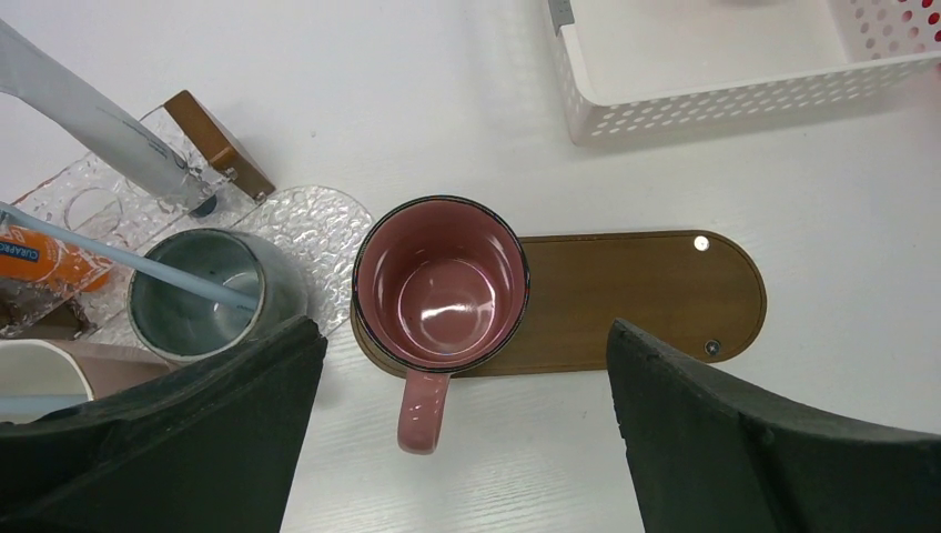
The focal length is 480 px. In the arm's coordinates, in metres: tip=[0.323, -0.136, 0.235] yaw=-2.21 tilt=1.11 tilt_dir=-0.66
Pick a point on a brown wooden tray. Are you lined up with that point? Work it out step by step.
Brown wooden tray: at (635, 277)
Spot straight below the gripper: (463, 355)
Offset right in the image ≈ 0.127 m
Offset up in the image ≈ 0.058 m
Image right, in the arm's axes = (cos(yaw), sin(yaw)) = (cos(-2.21), sin(-2.21)) = (-0.597, -0.803)
Image up, in the arm's axes = (-sin(yaw), cos(yaw)) = (0.803, -0.597)
Move = offset right × image right + offset up × image up = 0.127 × (-0.597, -0.803) + 0.058 × (0.803, -0.597) = (-0.029, -0.137) m
Target = tip + move = (0.323, -0.136) + (-0.029, -0.137) = (0.294, -0.273) m
Distance to move = √((-0.029)² + (-0.137)²) = 0.140 m
Lined up (within 0.02 m)? 0.140 ≥ 0.02, so no
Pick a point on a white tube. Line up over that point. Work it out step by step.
White tube: at (37, 80)
Spot straight below the gripper: (463, 355)
Offset right in the image ≈ -0.196 m
Offset up in the image ≈ 0.115 m
Image right, in the arm's axes = (cos(yaw), sin(yaw)) = (cos(-2.21), sin(-2.21)) = (-0.597, -0.803)
Image up, in the arm's axes = (-sin(yaw), cos(yaw)) = (0.803, -0.597)
Move = offset right × image right + offset up × image up = -0.196 × (-0.597, -0.803) + 0.115 × (0.803, -0.597) = (0.209, 0.089) m
Target = tip + move = (0.323, -0.136) + (0.209, 0.089) = (0.532, -0.047) m
Distance to move = √(0.209² + 0.089²) = 0.227 m
Lined up already (within 0.02 m)? 0.227 ≥ 0.02, so no
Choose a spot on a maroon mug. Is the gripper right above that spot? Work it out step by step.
Maroon mug: at (439, 271)
Spot straight below the gripper: (463, 355)
Offset right in the image ≈ -0.018 m
Offset up in the image ≈ 0.059 m
Image right, in the arm's axes = (cos(yaw), sin(yaw)) = (cos(-2.21), sin(-2.21)) = (-0.597, -0.803)
Image up, in the arm's axes = (-sin(yaw), cos(yaw)) = (0.803, -0.597)
Move = offset right × image right + offset up × image up = -0.018 × (-0.597, -0.803) + 0.059 × (0.803, -0.597) = (0.058, -0.021) m
Target = tip + move = (0.323, -0.136) + (0.058, -0.021) = (0.381, -0.157) m
Distance to move = √(0.058² + (-0.021)²) = 0.062 m
Lined up (within 0.02 m)? 0.062 ≥ 0.02, so no
